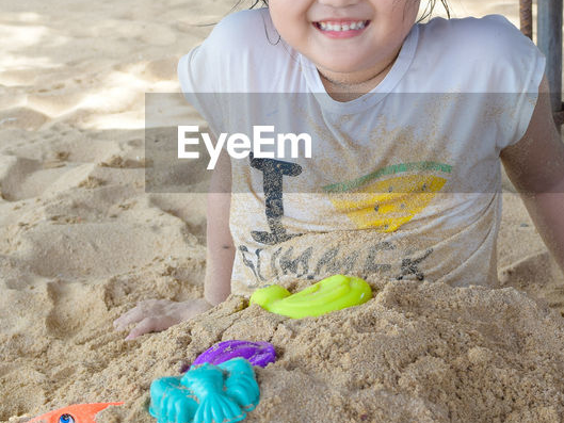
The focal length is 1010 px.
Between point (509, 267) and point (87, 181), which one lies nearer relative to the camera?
point (509, 267)

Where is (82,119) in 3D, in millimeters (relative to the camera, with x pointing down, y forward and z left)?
(-303, 3345, 650)

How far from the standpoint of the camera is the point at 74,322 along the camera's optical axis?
2.19 m

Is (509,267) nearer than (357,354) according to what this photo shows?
No

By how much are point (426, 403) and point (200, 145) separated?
1.98 meters

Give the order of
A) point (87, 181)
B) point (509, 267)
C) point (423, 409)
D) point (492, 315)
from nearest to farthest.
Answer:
point (423, 409) < point (492, 315) < point (509, 267) < point (87, 181)

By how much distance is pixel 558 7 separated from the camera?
8.68 feet

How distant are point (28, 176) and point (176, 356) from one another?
1.60 meters

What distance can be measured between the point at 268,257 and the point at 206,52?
0.38 m

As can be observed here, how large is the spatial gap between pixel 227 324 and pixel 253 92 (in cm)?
43

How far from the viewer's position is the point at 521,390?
53.4 inches

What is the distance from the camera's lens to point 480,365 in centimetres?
137

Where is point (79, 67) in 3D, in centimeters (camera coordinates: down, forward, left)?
(-55, 385, 76)

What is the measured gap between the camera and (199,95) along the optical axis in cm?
180

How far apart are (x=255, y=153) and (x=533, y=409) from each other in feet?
2.27

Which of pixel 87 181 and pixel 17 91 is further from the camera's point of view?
pixel 17 91

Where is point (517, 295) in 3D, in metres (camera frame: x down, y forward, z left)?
(0.13, 1.56, -0.37)

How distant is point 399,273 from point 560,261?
0.33 metres

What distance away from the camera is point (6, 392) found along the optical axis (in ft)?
6.15

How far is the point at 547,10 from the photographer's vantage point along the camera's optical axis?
105 inches

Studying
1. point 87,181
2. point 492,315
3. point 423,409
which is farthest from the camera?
point 87,181

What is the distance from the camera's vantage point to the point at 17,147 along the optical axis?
309cm

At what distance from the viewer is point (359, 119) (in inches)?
66.2
